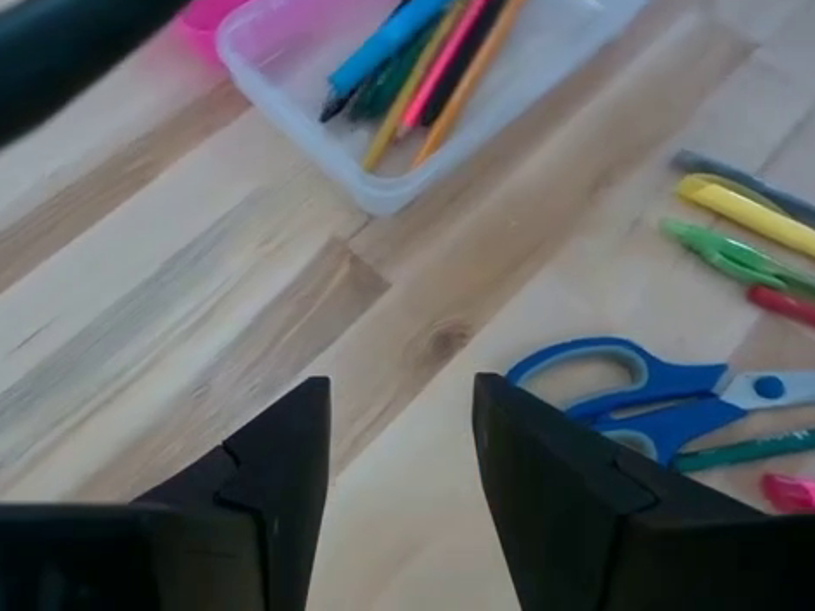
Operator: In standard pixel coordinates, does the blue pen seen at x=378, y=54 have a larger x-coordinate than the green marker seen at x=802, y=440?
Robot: No
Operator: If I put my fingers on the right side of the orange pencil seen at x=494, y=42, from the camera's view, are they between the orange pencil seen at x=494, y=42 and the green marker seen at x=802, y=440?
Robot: Yes
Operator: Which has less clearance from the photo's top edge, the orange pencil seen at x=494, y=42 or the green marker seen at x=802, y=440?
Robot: The orange pencil
